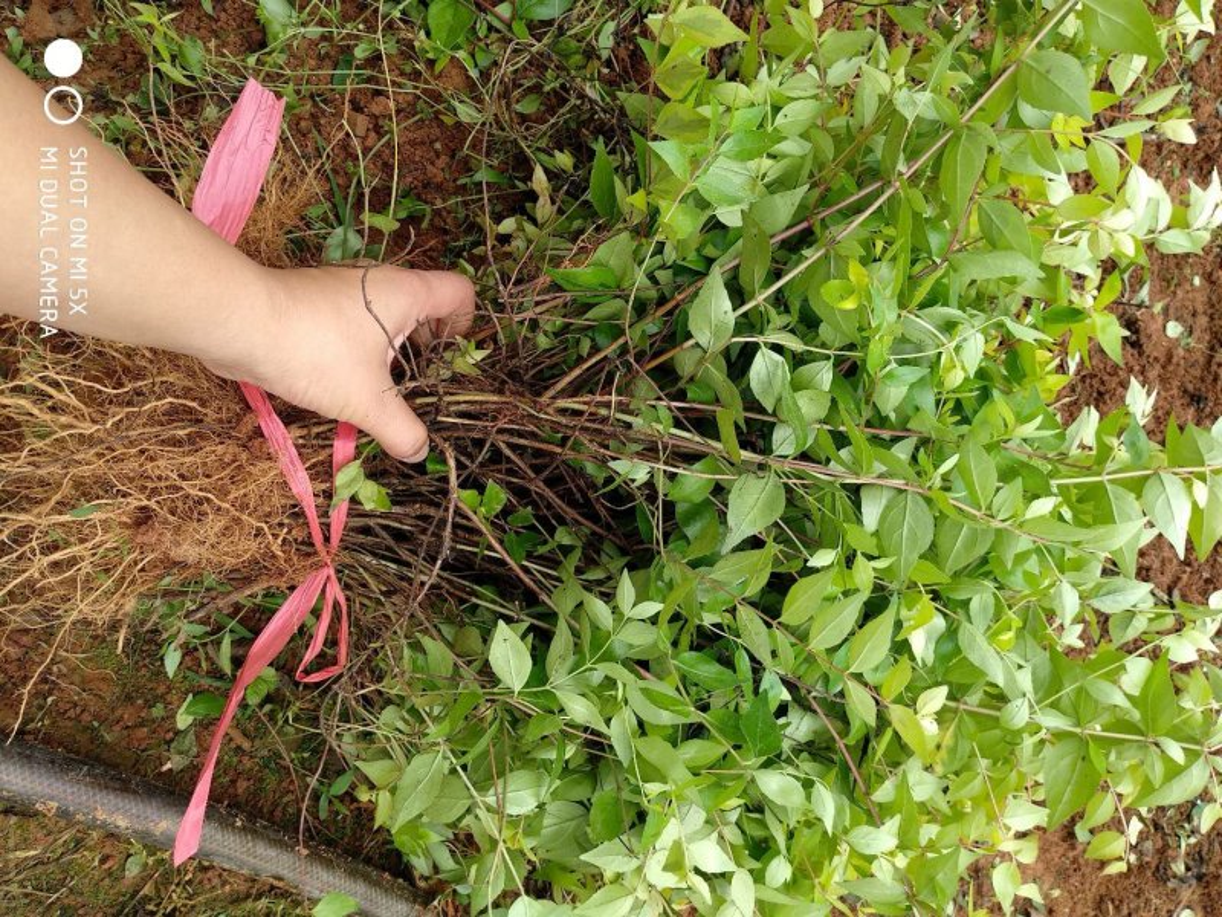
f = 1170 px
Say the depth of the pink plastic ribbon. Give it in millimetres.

686 mm

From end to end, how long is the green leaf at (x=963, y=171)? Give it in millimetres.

46 mm

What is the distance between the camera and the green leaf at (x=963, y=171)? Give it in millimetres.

542 mm

